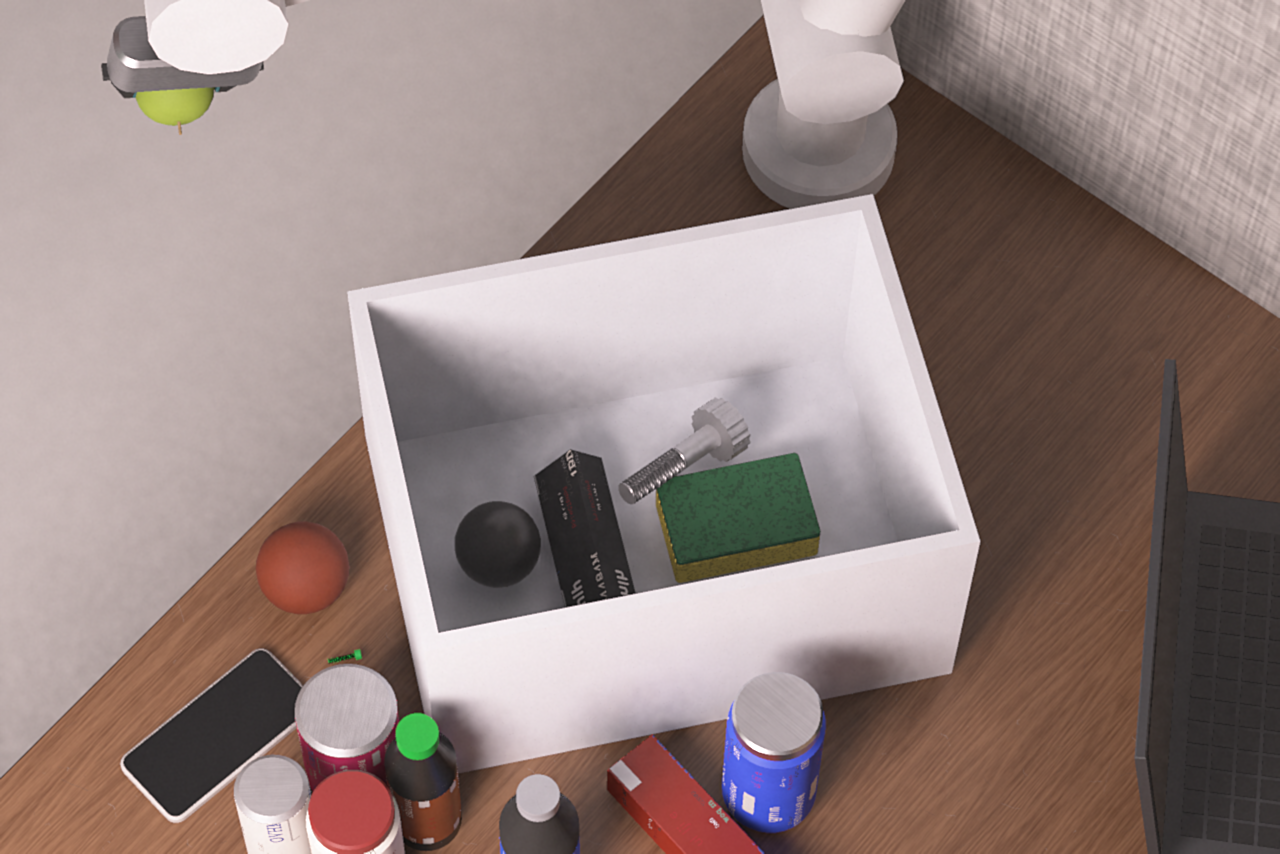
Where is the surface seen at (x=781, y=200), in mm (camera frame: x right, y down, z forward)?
(117, -187, 2755)

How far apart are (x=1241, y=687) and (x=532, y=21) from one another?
138.5 cm

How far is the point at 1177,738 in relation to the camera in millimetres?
2521

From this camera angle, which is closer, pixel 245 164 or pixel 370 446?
pixel 370 446

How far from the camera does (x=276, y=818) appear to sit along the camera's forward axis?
2352 mm

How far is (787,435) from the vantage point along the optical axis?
8.712ft

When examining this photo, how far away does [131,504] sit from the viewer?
10.938 feet

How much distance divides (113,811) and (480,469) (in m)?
0.395

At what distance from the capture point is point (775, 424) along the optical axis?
2660mm

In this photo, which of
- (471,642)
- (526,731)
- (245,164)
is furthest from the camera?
(245,164)

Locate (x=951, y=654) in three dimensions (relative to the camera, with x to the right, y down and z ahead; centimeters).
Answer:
(23.6, 17.2, 252.8)

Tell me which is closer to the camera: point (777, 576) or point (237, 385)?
point (777, 576)

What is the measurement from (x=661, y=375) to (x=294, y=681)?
381mm

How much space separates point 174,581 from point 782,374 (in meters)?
0.859

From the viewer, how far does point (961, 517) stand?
7.794ft

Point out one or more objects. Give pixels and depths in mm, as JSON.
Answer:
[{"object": "ball", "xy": [497, 544], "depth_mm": 2535}, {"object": "phone", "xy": [215, 736], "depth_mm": 2518}]

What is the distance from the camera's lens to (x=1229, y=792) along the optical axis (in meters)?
2.499

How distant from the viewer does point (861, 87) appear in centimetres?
262.4
